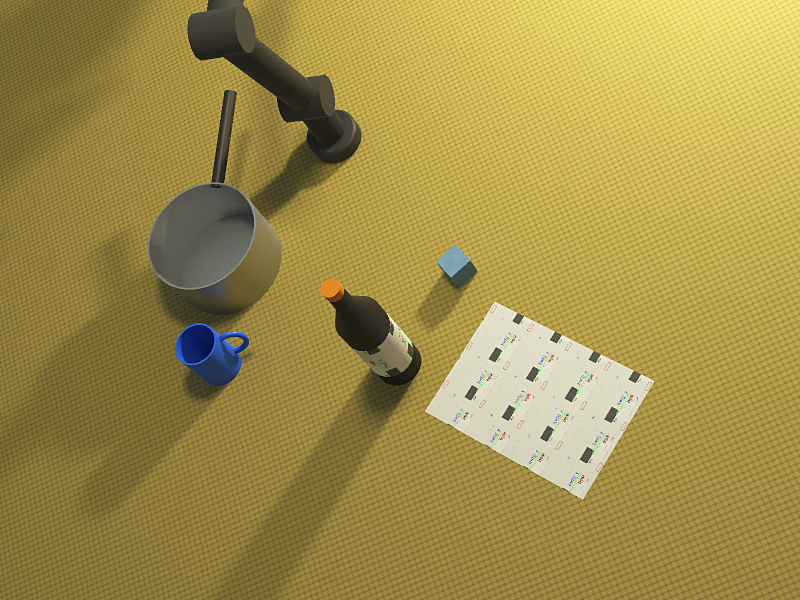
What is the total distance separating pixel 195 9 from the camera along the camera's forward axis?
277.5 centimetres

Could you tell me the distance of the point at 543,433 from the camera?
218.5cm

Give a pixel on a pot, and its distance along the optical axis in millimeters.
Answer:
(215, 239), 2532 millimeters

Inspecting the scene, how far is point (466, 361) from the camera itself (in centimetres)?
227.7

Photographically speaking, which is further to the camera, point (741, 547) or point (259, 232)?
point (259, 232)

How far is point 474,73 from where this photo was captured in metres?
2.50

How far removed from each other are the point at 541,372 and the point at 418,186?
41.8 centimetres

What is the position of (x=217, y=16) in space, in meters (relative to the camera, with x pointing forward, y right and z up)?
(2.084, -0.265, 0.412)

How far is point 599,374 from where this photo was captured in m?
2.19

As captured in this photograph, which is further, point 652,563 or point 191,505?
point 191,505

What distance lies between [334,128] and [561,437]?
68.1 cm

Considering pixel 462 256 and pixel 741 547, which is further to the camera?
pixel 462 256

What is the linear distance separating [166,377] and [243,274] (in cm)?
23.6

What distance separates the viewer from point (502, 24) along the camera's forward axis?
2.52 m

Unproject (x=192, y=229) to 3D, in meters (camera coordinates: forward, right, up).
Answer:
(2.532, -0.366, 0.124)

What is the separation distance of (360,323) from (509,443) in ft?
0.99

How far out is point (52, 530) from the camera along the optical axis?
7.894ft

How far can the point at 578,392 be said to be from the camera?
2.19 meters
